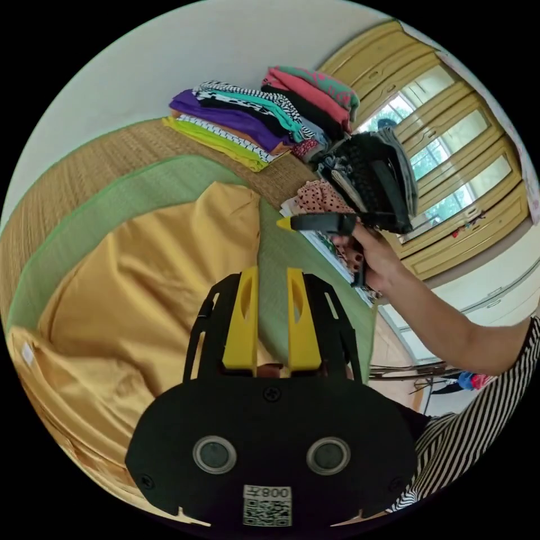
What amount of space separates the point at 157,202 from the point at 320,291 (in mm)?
250

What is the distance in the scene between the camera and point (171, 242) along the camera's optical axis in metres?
0.176

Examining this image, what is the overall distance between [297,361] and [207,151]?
1.357 ft

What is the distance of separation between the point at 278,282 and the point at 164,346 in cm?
17.7

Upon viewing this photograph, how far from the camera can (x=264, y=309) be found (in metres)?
0.215

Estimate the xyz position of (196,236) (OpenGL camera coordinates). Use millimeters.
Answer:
(-103, 52, -197)

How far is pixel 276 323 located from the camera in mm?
217

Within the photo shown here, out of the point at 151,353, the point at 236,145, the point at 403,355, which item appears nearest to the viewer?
the point at 151,353

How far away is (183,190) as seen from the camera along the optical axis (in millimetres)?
215

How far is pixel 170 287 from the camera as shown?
161 mm

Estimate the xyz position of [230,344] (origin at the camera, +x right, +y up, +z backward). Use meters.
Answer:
(-0.019, -0.033, -0.068)

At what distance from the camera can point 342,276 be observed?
330 mm

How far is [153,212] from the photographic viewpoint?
171 millimetres

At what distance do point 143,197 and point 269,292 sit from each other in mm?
245

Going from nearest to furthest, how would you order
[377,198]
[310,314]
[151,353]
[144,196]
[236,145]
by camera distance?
[310,314], [151,353], [144,196], [236,145], [377,198]

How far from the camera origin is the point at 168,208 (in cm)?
18.7

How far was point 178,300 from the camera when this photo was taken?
161mm

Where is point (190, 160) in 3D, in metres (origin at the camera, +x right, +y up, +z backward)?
(-0.163, 0.228, -0.242)

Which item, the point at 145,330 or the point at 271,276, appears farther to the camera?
the point at 271,276

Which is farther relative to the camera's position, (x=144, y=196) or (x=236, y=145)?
(x=236, y=145)

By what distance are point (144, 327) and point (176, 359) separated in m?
0.049

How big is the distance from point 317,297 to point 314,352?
0.036 m

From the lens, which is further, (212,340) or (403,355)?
(403,355)
